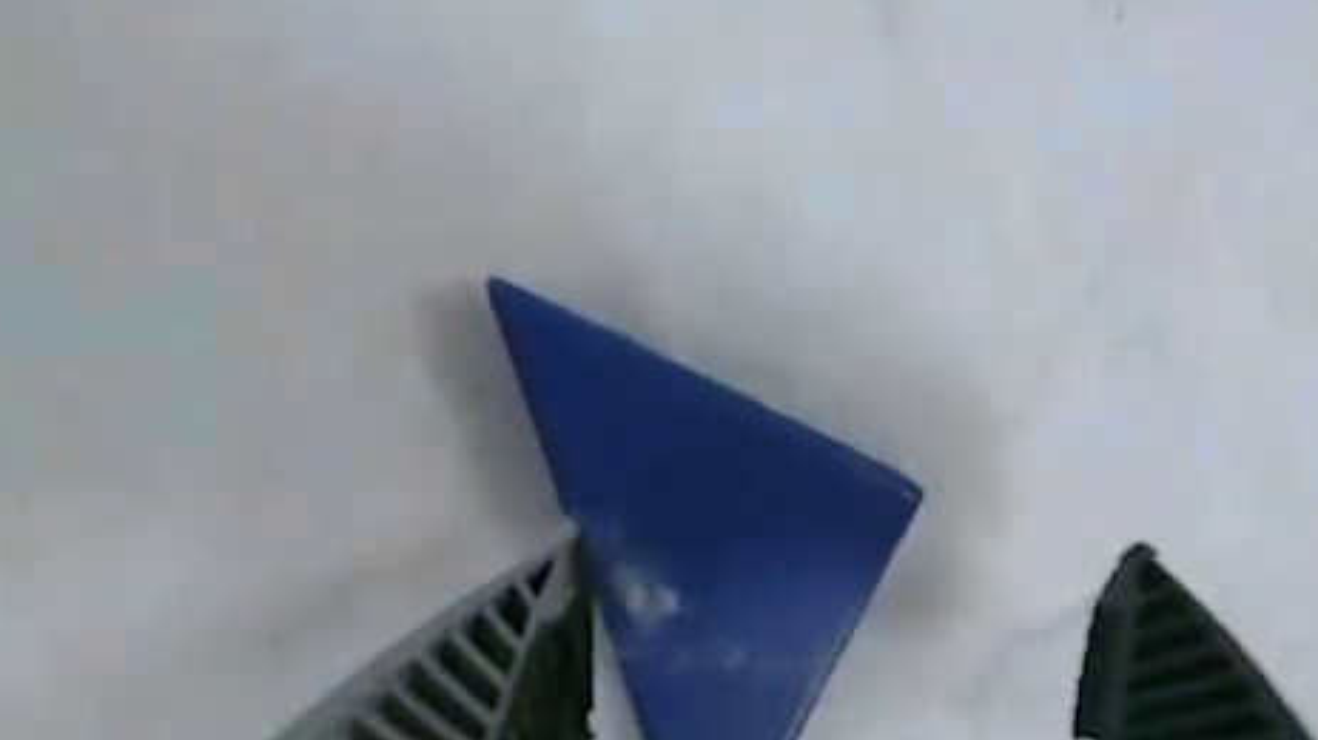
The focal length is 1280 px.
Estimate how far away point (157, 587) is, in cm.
12.6
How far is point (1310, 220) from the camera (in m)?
0.127
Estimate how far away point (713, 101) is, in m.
0.122
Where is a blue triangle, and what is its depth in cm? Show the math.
Pixel: (713, 539)
Edge pixels: (595, 589), (910, 479)
Apparent span = sqrt((910 - 595)^2 + (589 - 479)^2) = 334 px
Real span ≈ 3.1 cm
Distance = focal length * real span / apparent span = 1280 * 3.1 / 334 = 11.9 cm
